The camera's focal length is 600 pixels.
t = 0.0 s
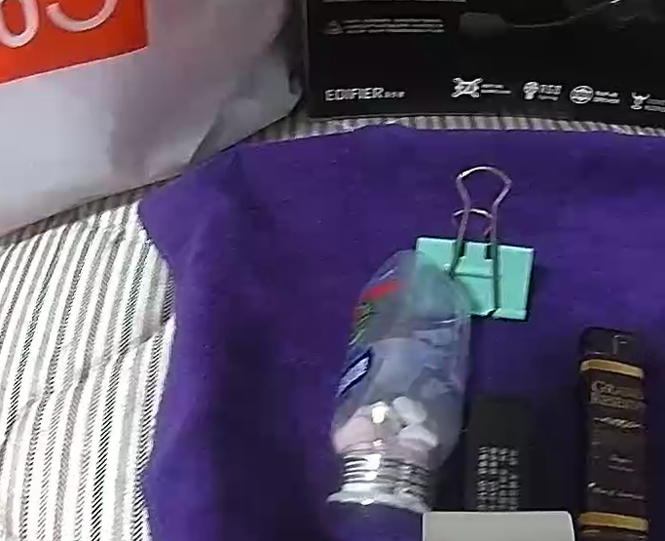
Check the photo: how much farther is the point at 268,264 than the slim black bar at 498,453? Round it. 5 cm more distance.
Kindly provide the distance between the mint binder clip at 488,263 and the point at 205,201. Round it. Estimated: 11 cm.
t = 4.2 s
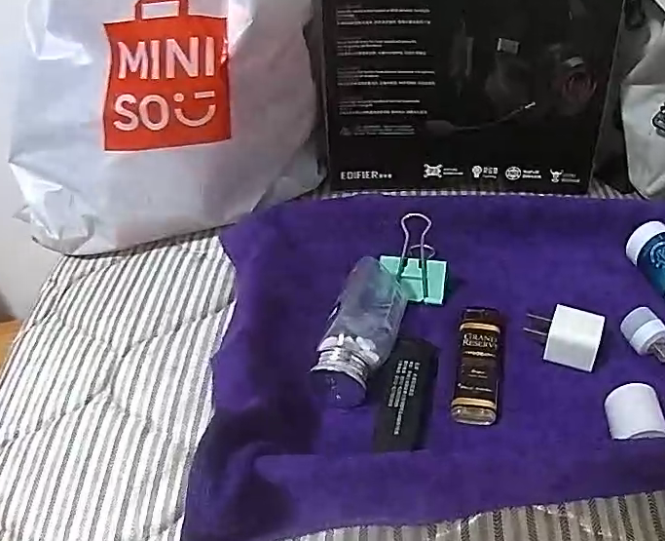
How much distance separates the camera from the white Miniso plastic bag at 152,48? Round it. 35 cm.
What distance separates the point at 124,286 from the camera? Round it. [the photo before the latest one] Maybe 25 cm.
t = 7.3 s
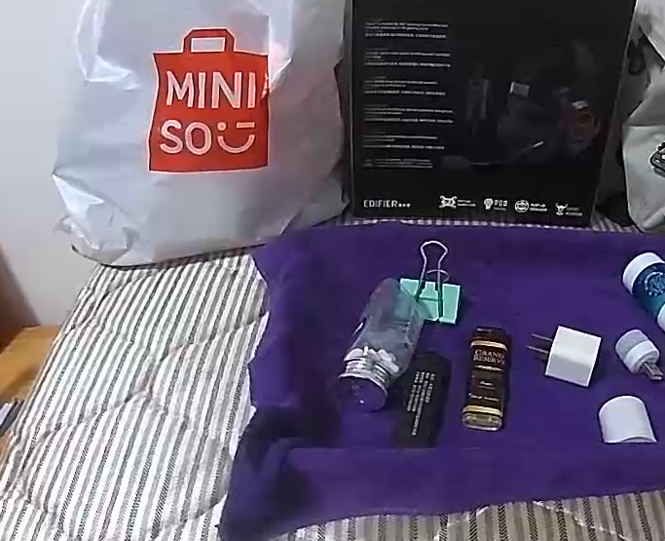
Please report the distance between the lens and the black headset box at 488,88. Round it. Maybe 44 cm.
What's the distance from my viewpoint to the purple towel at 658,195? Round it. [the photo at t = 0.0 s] 24 cm, roughly.
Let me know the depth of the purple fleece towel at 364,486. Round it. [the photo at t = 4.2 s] Depth: 25 cm.
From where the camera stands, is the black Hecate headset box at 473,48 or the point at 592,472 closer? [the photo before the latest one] Closer: the point at 592,472
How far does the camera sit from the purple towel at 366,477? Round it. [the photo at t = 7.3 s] The depth is 28 cm.
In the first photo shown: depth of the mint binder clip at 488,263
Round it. It's 21 cm away.
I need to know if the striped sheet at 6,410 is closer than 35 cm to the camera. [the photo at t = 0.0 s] yes
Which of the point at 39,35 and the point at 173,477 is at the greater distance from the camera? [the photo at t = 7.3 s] I think the point at 39,35.
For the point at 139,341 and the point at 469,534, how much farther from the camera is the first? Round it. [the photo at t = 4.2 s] I'd say 13 cm.
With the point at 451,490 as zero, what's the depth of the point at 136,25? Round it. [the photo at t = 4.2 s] 10 cm more distance.
